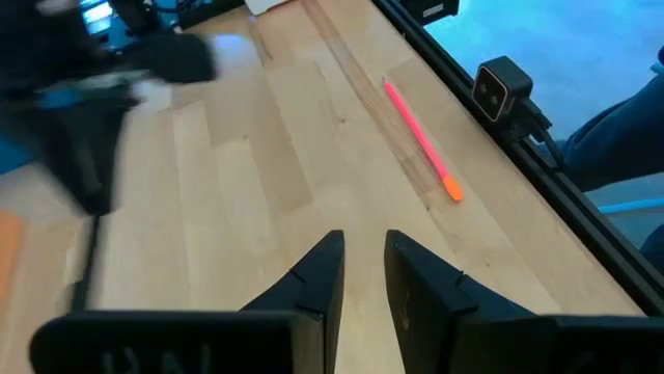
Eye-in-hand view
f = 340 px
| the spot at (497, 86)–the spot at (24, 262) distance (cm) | 54.2 |
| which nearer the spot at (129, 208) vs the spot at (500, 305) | spot at (500, 305) |
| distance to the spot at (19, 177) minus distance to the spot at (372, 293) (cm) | 18.4 |
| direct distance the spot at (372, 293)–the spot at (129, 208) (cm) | 30.3 |
